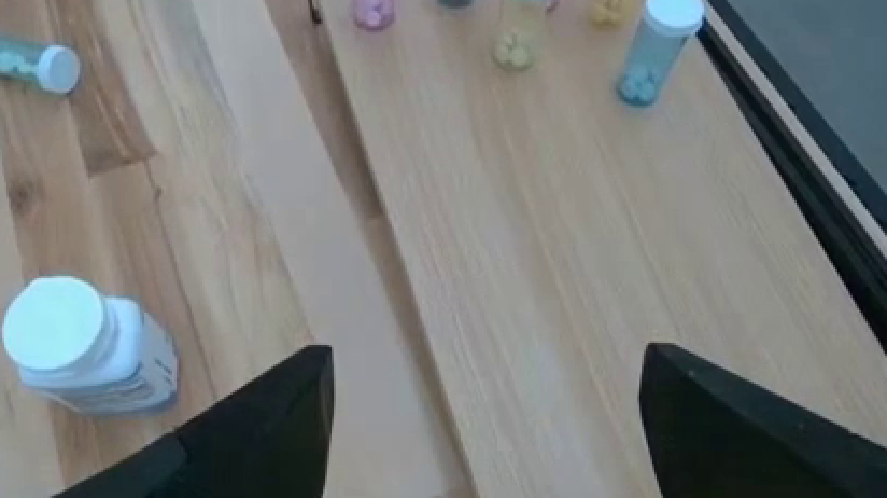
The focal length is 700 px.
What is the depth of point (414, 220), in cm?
33.9
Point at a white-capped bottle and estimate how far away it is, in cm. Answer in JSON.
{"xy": [89, 348], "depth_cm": 26.9}
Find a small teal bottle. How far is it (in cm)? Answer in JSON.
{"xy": [672, 7], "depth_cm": 31.6}
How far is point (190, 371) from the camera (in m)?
0.350
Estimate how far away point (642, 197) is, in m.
0.346
